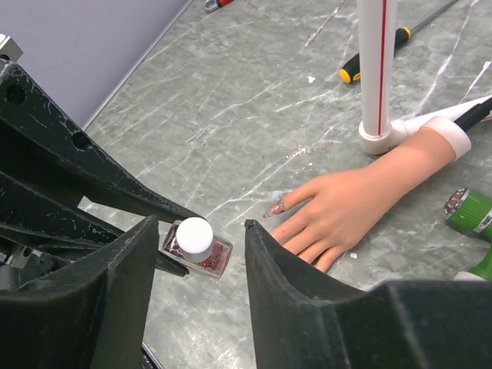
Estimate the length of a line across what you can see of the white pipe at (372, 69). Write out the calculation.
Real size ~ 2.3 cm
Edge pixels: (360, 69), (390, 69)
Size in the image = 390 - 360 = 30 px
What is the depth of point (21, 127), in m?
0.13
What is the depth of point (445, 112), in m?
0.36
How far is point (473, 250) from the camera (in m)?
0.34
